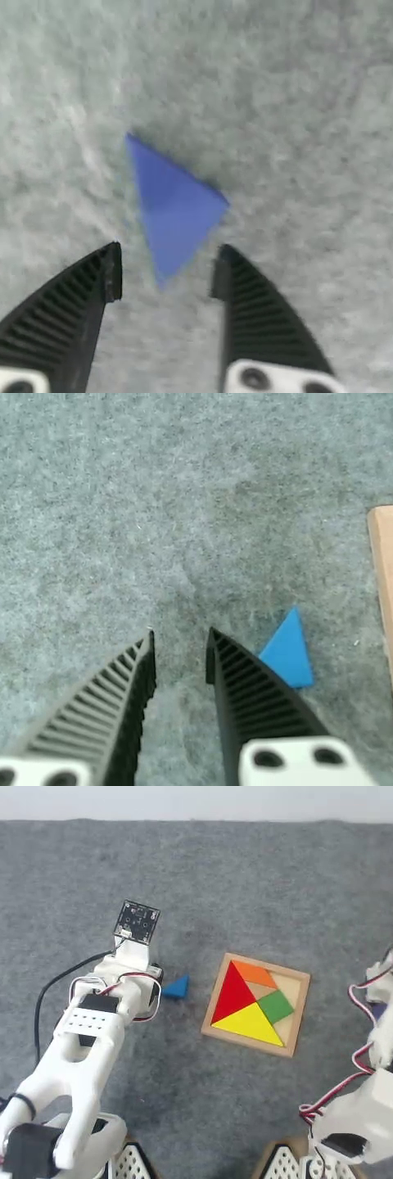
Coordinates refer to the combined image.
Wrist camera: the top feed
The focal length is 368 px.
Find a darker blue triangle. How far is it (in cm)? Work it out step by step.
Pixel: (173, 201)
Endpoints: (140, 210), (221, 192)
Apparent size = √((221 - 140)² + (210 - 192)²) = 83 px
True size ≈ 3.3 cm
Distance from the camera = focal length × true size / apparent size = 368 × 3.3 / 83 = 14.6 cm
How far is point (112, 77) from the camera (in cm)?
13.4
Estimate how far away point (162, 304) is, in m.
0.168
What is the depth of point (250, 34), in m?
0.130
